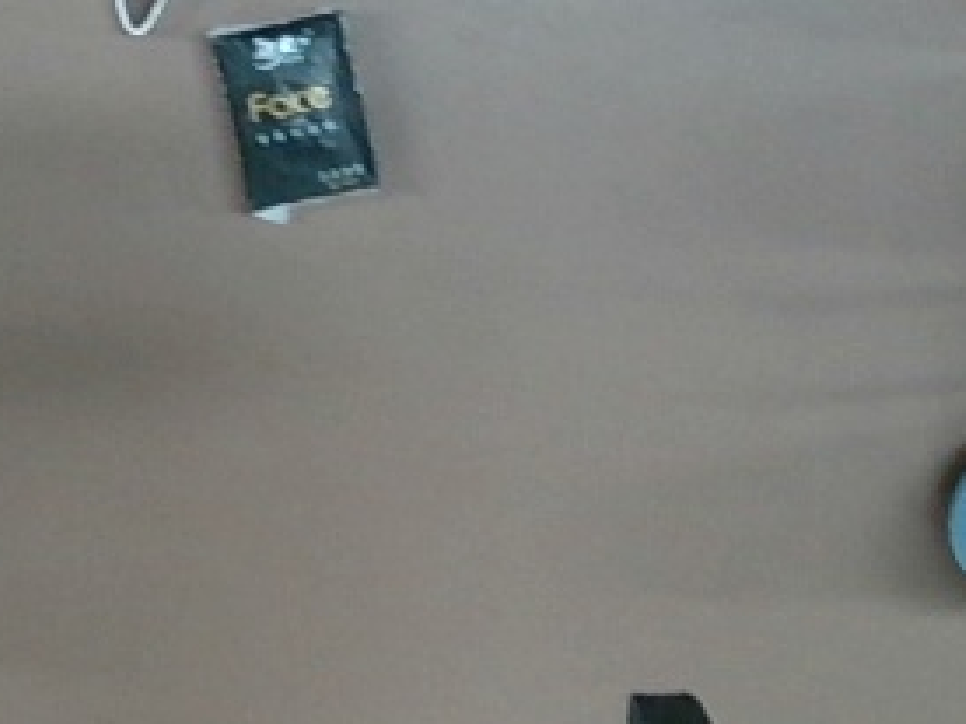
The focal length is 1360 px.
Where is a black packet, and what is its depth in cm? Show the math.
Pixel: (285, 75)
Endpoints: (277, 25), (315, 199)
Size in pixels = √((315 - 277)² + (199 - 25)²) = 178 px
Physical size ≈ 7.0 cm
Depth = focal length · physical size / size in pixels = 1360 · 7.0 / 178 = 53.5 cm
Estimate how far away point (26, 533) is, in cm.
59.6
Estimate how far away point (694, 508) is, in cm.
59.2
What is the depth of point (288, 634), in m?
0.605
